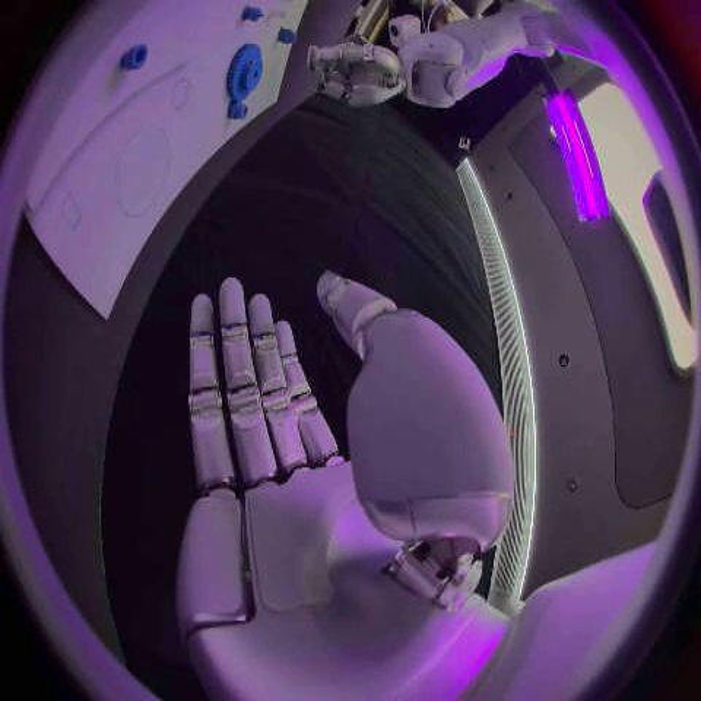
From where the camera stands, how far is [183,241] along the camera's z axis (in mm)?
191

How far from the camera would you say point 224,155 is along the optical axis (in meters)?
0.195

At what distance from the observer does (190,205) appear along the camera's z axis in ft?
0.584
